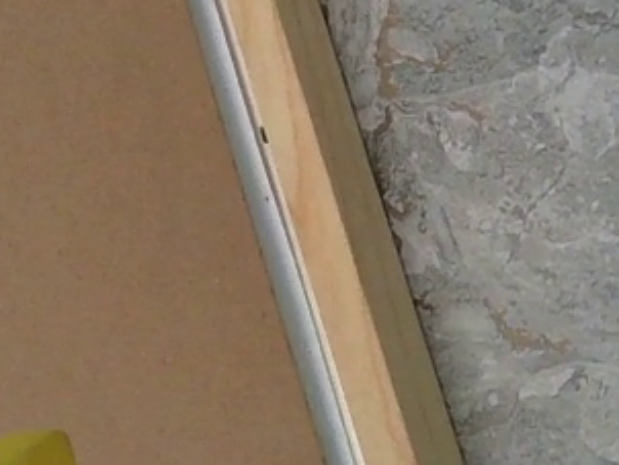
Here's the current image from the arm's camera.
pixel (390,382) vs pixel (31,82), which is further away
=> Pixel (31,82).
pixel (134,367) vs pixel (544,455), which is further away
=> Pixel (134,367).
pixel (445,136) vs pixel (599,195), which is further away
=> Pixel (445,136).
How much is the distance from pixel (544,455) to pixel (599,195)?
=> 5.6 cm.
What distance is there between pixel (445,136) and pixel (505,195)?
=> 1.8 cm.
